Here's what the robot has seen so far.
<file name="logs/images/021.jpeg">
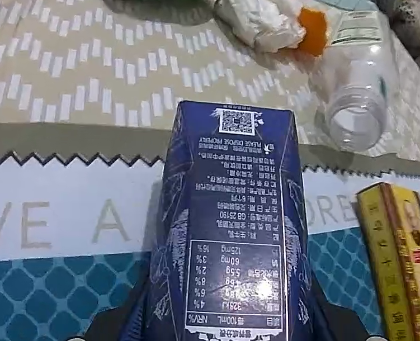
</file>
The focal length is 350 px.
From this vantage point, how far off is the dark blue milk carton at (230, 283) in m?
The camera is separated from the dark blue milk carton at (230, 283) by 0.088 metres.
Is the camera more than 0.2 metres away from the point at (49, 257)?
No.
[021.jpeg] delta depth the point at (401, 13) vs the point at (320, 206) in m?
The offset in depth of the point at (401, 13) relative to the point at (320, 206) is 0.405 metres.
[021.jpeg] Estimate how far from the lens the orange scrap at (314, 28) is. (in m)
Seen from the camera, the orange scrap at (314, 28) lies at a depth of 0.252 metres.
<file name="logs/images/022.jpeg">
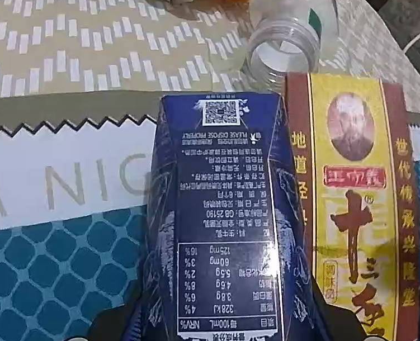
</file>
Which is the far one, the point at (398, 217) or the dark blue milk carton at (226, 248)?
Depth comparison of the point at (398, 217) and the dark blue milk carton at (226, 248): the farther is the point at (398, 217).
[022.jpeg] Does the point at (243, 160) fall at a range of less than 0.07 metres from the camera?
No.
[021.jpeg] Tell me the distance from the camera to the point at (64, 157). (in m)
The point at (64, 157) lies at roughly 0.140 metres from the camera.
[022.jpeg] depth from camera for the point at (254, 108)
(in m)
The point at (254, 108) has a depth from the camera of 0.117 metres.
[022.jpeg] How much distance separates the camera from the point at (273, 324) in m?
The photo places the point at (273, 324) at a depth of 0.082 metres.
